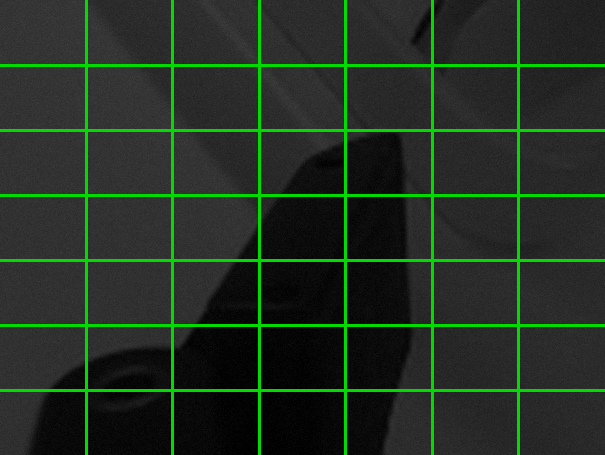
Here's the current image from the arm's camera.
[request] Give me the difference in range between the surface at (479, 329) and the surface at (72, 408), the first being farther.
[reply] Around 14.2 cm
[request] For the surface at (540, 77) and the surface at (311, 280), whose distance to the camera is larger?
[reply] The surface at (540, 77)
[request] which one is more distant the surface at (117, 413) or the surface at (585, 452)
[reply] The surface at (585, 452)
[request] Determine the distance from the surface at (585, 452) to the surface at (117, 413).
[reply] Around 15.4 cm
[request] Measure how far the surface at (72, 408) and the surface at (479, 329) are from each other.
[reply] Around 15.2 cm
